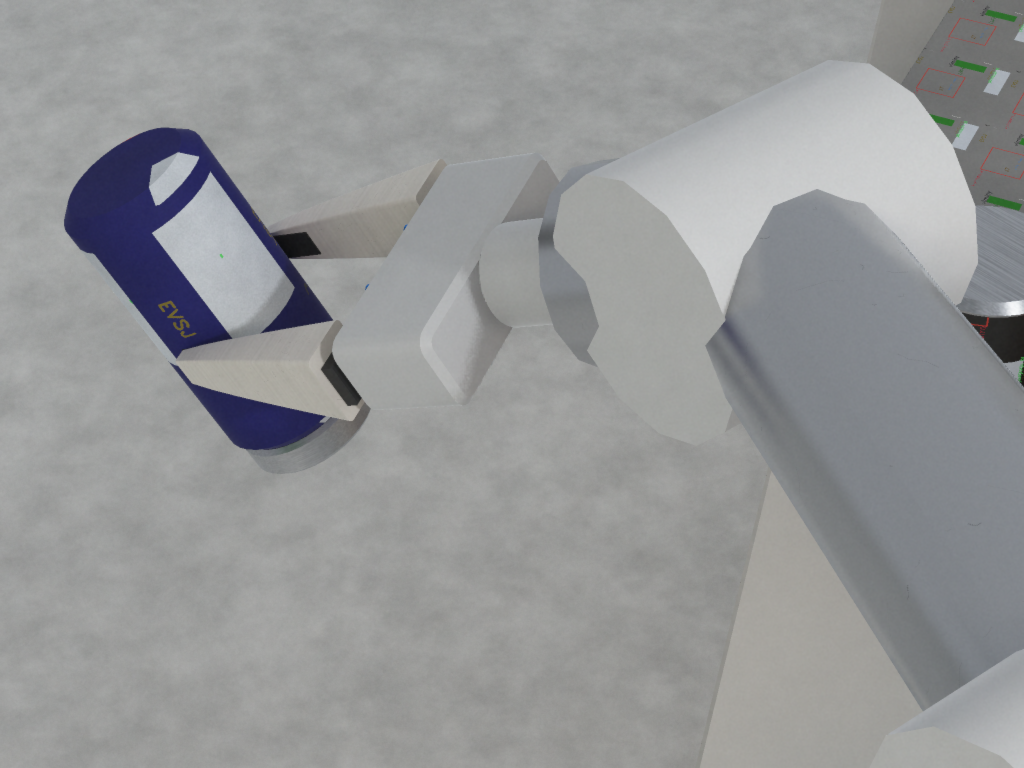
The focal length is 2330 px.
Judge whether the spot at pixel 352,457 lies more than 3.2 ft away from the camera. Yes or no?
yes

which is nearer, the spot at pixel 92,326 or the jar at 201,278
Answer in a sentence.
In the comparison between the spot at pixel 92,326 and the jar at 201,278, the closer to the camera is the jar at 201,278.

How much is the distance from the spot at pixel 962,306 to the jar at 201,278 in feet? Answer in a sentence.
The actual distance between the spot at pixel 962,306 and the jar at 201,278 is close to 1.1 ft.

